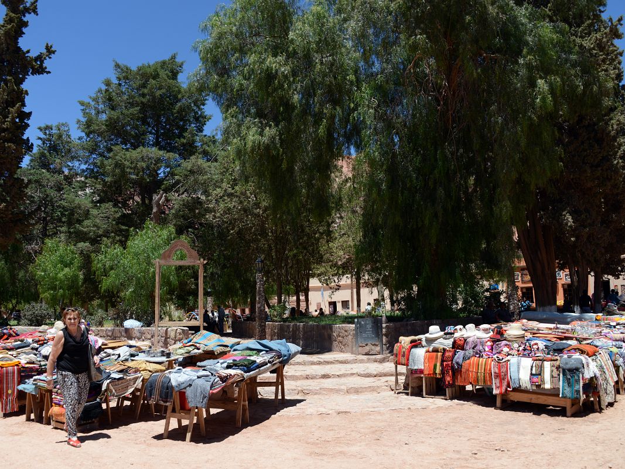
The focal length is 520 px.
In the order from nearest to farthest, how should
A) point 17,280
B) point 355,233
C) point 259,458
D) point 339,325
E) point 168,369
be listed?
point 259,458, point 168,369, point 339,325, point 355,233, point 17,280

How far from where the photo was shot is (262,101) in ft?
55.4

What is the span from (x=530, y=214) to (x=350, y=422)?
15.1m

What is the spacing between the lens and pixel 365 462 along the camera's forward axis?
5.98 metres

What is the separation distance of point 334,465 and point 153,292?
18.0 meters

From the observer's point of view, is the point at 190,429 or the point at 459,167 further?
the point at 459,167

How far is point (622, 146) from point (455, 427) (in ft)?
55.3

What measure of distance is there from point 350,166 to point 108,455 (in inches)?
545

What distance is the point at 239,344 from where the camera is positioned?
365 inches

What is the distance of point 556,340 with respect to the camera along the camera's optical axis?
9159mm

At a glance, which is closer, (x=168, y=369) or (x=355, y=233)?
(x=168, y=369)

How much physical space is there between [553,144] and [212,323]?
1337 cm

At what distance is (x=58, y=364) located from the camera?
6.99 metres

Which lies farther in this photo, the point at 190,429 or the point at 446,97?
the point at 446,97

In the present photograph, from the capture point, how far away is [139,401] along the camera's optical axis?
27.6 ft

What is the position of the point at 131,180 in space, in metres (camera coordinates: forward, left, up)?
(30.29, 10.38, 3.11)

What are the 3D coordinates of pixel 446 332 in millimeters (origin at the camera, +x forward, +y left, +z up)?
(10100, -2586, -1888)

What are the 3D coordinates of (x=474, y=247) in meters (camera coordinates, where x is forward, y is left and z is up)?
(15.92, -4.96, -0.38)

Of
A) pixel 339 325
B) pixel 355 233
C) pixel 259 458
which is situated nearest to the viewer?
pixel 259 458

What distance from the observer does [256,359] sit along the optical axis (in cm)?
821

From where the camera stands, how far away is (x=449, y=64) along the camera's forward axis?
610 inches

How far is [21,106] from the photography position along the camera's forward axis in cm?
2406

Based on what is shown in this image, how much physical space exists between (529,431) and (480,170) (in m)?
10.0
